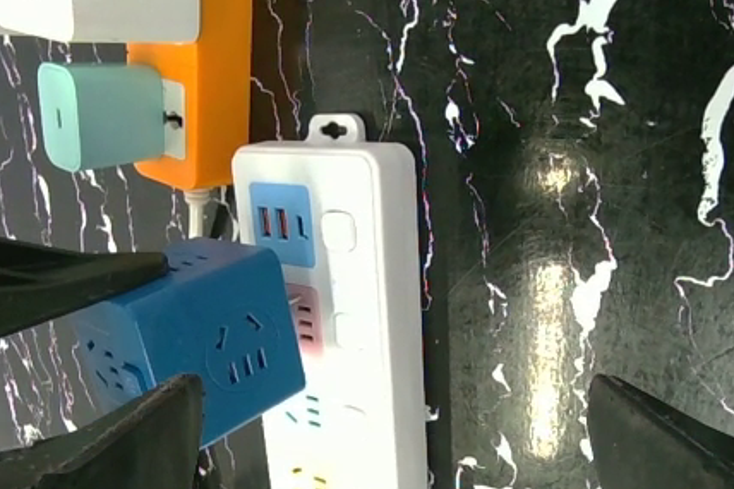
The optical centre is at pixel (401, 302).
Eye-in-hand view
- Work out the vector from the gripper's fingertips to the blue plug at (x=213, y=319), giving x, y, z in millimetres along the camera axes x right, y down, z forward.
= [-62, -13, 79]
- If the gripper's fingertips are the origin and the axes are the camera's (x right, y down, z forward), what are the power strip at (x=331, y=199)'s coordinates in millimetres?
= [-25, -59, 108]
